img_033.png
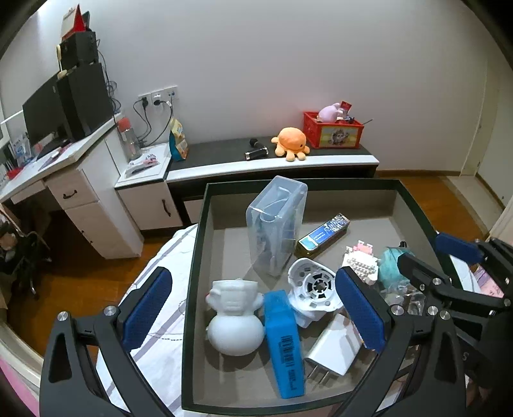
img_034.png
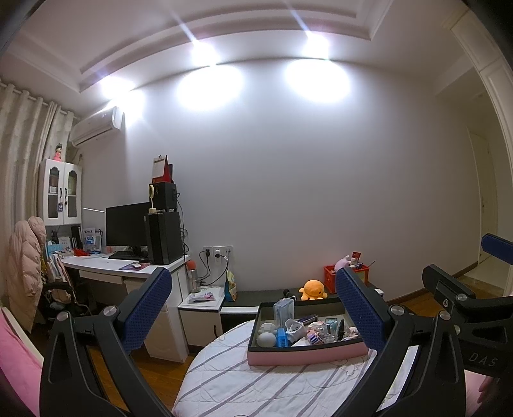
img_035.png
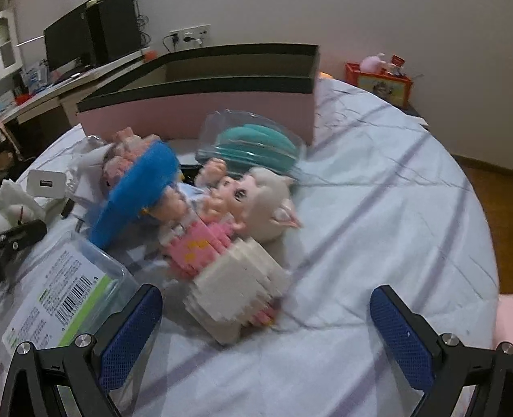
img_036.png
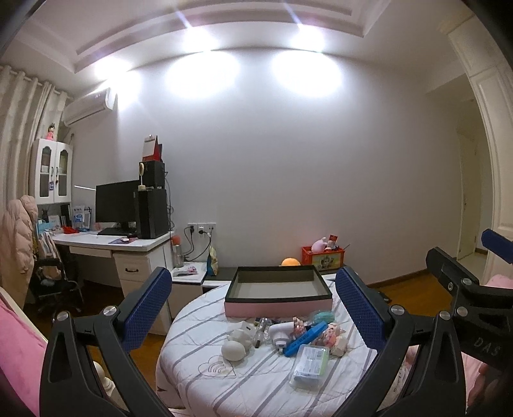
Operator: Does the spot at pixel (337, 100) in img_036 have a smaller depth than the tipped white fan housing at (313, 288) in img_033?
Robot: No
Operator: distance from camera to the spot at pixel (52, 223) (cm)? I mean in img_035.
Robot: 16.1
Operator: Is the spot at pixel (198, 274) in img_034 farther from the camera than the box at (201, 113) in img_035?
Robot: Yes
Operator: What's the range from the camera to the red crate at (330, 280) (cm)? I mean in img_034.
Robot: 135.7
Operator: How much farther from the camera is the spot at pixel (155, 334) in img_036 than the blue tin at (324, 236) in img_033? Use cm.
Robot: 94.8
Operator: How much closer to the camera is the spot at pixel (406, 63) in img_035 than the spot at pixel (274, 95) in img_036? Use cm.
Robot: 56.9
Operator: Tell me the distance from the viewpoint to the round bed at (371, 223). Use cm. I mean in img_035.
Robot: 13.8
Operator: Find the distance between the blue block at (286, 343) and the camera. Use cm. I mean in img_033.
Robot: 13.1
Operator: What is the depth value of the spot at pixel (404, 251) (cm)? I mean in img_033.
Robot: 16.4
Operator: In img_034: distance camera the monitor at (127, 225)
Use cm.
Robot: 144.7
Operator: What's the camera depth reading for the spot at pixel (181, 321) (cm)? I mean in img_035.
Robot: 10.6
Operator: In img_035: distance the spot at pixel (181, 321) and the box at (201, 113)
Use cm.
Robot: 17.5
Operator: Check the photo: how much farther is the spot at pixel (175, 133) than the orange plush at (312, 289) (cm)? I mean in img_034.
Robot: 38.7
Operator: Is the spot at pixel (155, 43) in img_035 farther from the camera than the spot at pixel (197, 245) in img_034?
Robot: No
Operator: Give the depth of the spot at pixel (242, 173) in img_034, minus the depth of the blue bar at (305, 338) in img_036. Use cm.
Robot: 125.7
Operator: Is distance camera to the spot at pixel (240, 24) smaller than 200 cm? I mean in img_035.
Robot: Yes
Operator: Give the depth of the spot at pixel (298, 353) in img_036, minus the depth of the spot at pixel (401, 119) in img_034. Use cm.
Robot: -119.6
